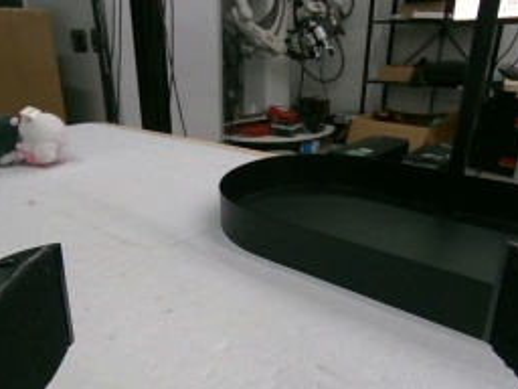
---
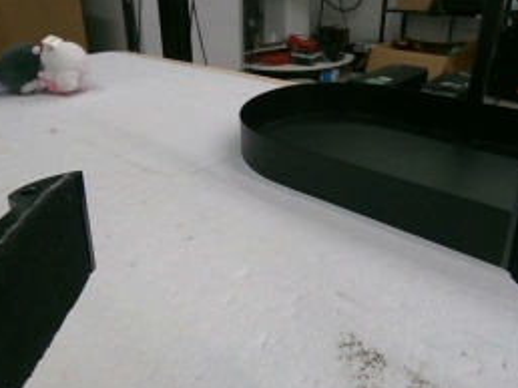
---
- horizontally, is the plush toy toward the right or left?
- Left
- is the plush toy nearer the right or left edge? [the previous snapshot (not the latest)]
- Left
